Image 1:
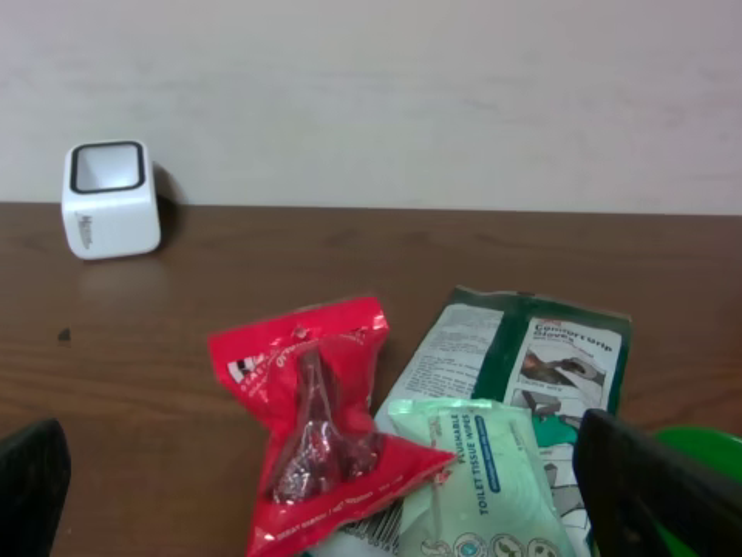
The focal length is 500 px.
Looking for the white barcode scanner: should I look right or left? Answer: left
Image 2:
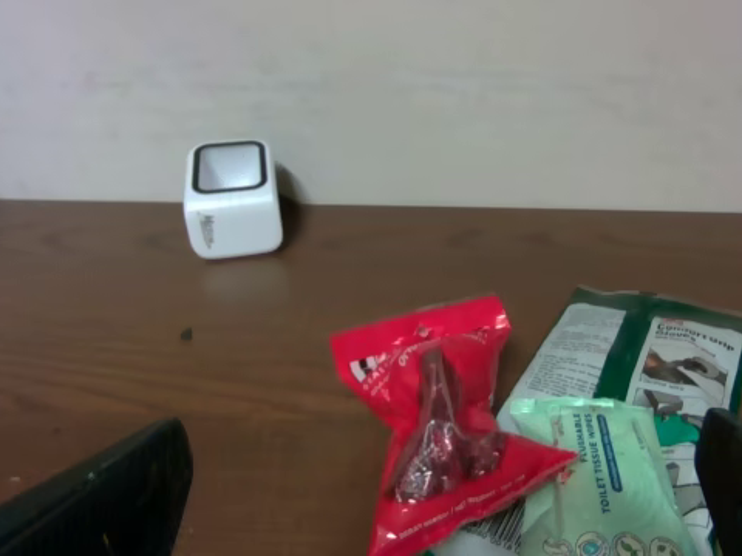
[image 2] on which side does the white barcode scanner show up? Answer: left
